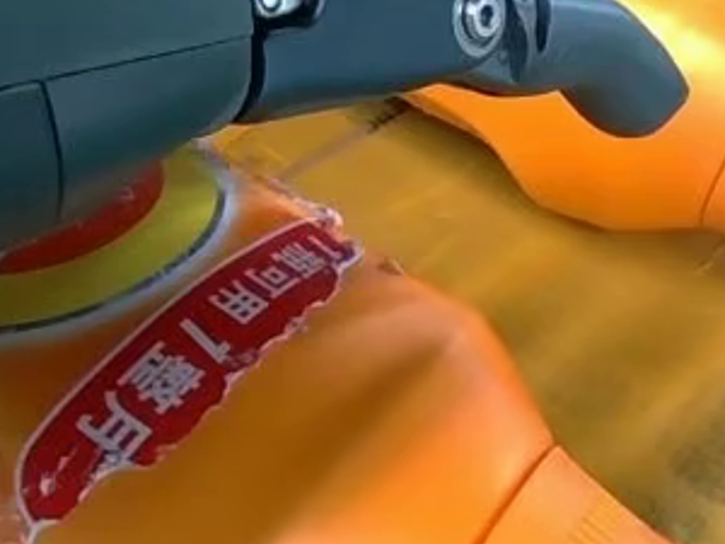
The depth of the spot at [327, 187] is 10 in.
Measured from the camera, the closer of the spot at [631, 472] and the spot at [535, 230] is the spot at [631, 472].
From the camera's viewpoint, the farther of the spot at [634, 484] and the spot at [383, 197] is the spot at [383, 197].
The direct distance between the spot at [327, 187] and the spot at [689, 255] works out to 3 in.
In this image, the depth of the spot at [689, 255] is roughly 10 in.
